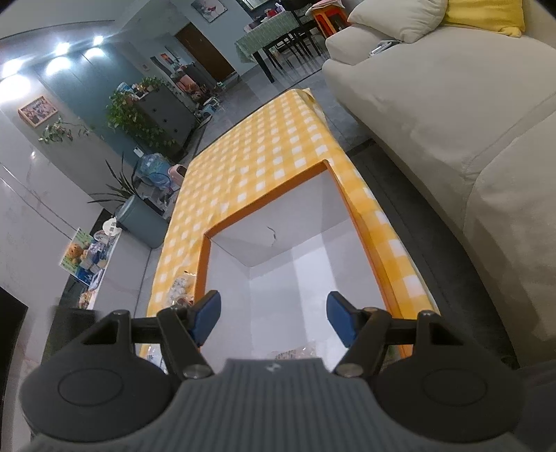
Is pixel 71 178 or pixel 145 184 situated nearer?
pixel 71 178

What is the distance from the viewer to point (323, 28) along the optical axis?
2.07 m

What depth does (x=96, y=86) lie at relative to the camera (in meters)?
2.32

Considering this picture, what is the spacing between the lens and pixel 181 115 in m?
3.38

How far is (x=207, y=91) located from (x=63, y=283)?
15.178 ft

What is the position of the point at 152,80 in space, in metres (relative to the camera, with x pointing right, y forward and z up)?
(-1.867, 3.172, 2.359)

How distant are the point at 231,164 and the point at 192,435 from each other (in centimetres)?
80.5

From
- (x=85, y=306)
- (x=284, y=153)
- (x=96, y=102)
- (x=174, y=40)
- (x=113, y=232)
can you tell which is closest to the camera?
(x=284, y=153)

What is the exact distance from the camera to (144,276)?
172.8 cm

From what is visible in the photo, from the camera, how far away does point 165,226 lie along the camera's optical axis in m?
1.88

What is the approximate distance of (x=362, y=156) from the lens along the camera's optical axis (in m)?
1.09

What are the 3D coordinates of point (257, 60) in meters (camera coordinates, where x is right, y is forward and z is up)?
(-0.218, 2.800, 2.216)

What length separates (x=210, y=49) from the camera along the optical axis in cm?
419.0

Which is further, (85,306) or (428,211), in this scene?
(85,306)

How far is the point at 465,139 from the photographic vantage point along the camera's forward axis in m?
0.34

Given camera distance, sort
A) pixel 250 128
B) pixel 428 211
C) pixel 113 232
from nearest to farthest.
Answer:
pixel 428 211 < pixel 250 128 < pixel 113 232

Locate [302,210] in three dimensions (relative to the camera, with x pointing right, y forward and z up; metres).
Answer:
(0.039, 0.362, 0.033)

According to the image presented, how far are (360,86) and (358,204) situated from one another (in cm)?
54.1

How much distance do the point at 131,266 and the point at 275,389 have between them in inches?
76.67

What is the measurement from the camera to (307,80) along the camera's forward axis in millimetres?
2253

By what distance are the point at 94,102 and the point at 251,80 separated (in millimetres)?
2568

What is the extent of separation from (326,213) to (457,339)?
31.3 cm

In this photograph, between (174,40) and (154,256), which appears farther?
(174,40)
